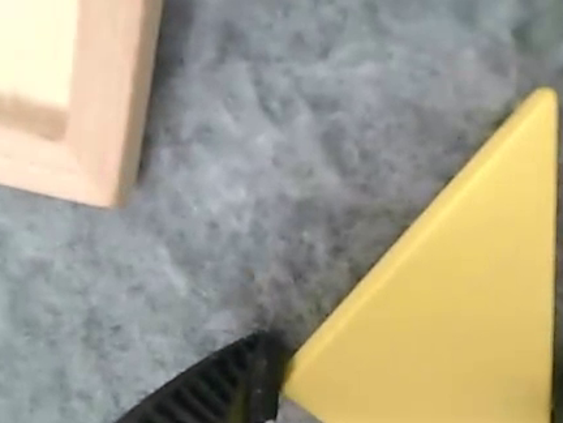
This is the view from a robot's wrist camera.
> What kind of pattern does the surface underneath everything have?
Mottled, cloudy grey
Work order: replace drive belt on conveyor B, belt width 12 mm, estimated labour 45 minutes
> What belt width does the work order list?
12 mm
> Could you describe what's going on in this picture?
A yellow triangular piece lies at the right on a mottled grey surface, with the corner of a light wooden frame or tray at the upper left. A black ridged gripper finger reaches in from the bottom, right beside the yellow piece.
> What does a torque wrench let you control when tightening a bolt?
How much turning force is applied
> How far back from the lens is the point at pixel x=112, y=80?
approximately 10 centimetres
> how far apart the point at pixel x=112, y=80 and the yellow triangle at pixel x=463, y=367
approximately 8 centimetres
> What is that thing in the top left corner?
The corner of a pale wooden frame or tray
